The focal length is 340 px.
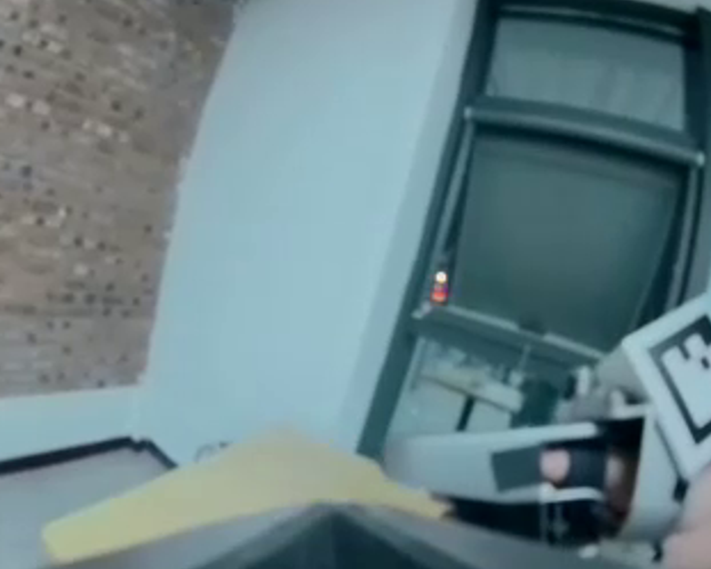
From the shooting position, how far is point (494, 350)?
1120mm

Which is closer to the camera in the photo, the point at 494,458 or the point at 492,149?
the point at 494,458

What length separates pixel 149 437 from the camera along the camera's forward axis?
150.4 cm

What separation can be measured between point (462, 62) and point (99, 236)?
1632mm

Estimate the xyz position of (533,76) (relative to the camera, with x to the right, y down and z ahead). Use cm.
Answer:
(79.2, -94.3, 138.0)

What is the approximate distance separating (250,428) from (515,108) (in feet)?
5.097

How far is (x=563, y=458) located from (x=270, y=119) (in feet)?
4.913

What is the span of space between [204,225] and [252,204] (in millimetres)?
291

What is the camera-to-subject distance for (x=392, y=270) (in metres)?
1.128

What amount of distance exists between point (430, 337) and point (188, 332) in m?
1.042

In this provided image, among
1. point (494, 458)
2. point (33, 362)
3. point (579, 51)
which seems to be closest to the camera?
point (494, 458)

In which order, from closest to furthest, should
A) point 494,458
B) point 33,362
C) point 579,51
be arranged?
point 494,458 → point 33,362 → point 579,51

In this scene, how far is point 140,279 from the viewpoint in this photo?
1.469 m

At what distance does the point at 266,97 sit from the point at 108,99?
0.652m

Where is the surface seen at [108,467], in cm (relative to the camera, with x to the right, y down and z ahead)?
(-118.2, 84.6, 127.0)

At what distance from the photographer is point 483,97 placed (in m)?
1.234

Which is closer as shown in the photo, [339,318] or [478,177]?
[339,318]

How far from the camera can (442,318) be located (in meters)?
1.217

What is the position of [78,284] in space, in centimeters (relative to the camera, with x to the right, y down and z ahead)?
(-115.6, -3.4, 121.1)

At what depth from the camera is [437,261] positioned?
49.53 inches

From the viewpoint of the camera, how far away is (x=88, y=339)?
127.4cm

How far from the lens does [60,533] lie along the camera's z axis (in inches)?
11.12

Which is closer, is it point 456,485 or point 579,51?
point 456,485
